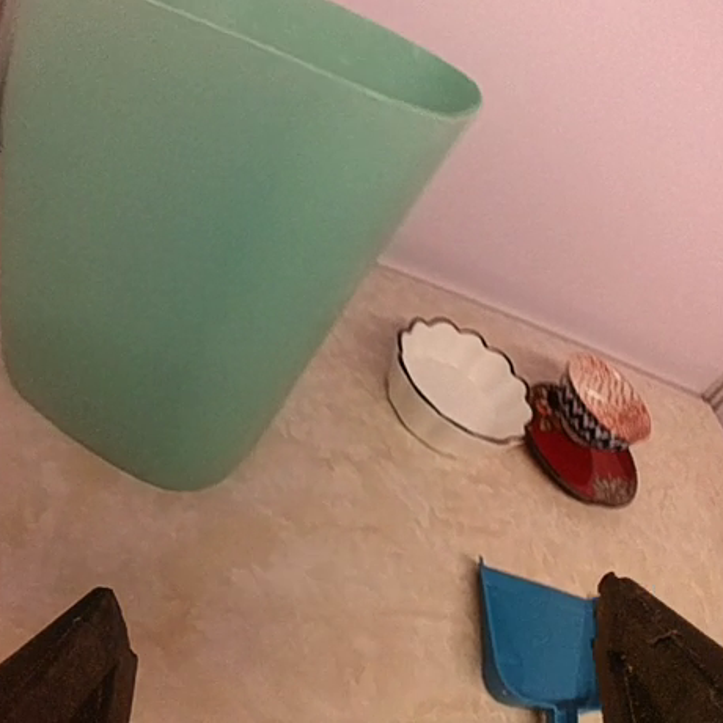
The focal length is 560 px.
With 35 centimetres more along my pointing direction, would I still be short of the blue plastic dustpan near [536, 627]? No.
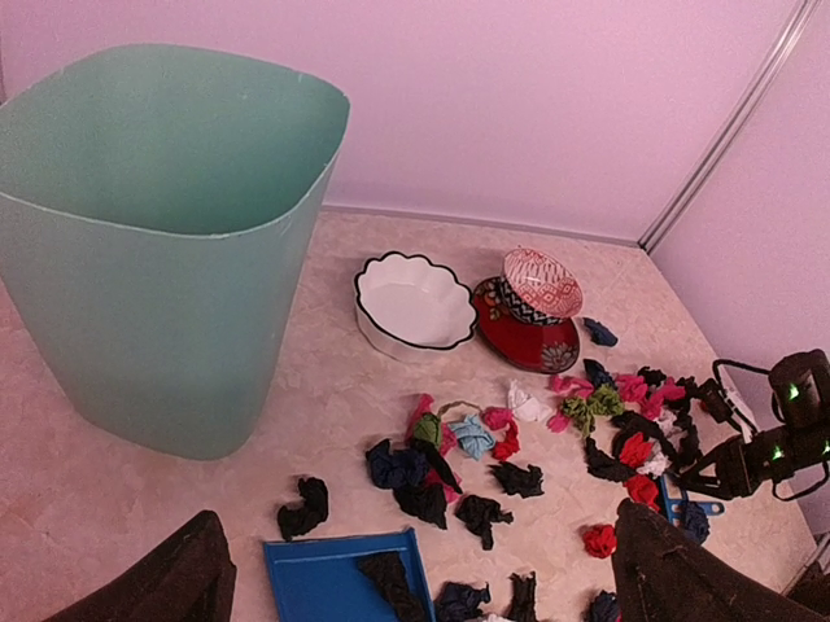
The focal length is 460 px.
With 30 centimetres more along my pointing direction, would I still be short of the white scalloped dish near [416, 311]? Yes.
